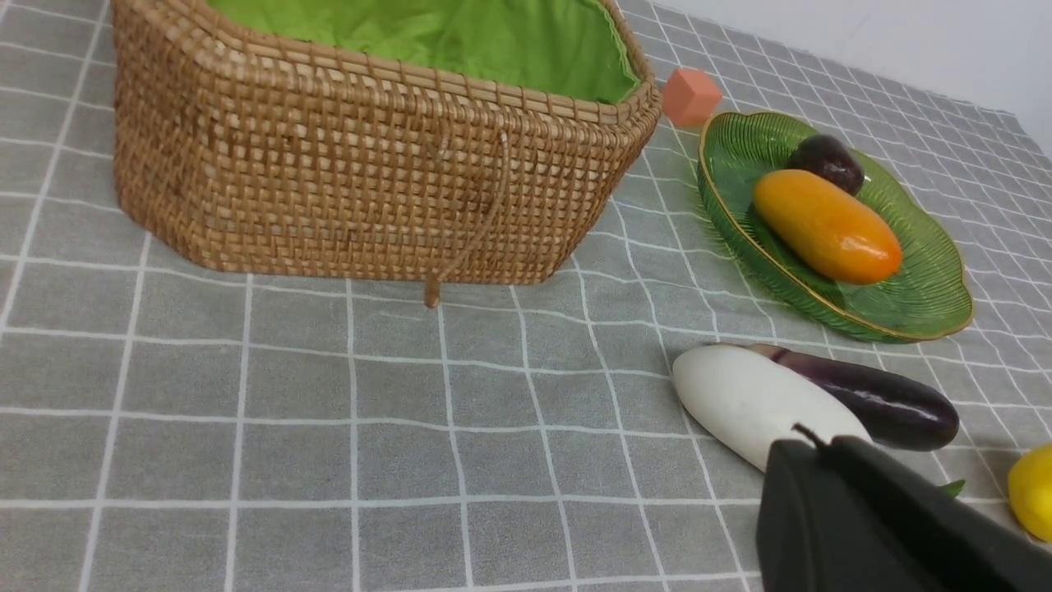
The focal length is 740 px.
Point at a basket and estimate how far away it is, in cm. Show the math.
Position in the image: (319, 161)
Endpoints: (115, 153), (639, 153)
Size in pixels = 639 - 115 = 524 px
True size ≈ 26.0 cm
Depth = focal length · true size / size in pixels = 740 · 26.0 / 524 = 36.7 cm
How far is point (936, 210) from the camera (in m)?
0.76
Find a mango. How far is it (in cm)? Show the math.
Position in the image: (838, 235)
Endpoints: (759, 181), (893, 275)
Size in pixels = √((893 - 759)² + (275 - 181)²) = 164 px
True size ≈ 11.8 cm
Depth = focal length · true size / size in pixels = 740 · 11.8 / 164 = 53.2 cm
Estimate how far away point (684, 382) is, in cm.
42.1
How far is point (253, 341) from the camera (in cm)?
35.8
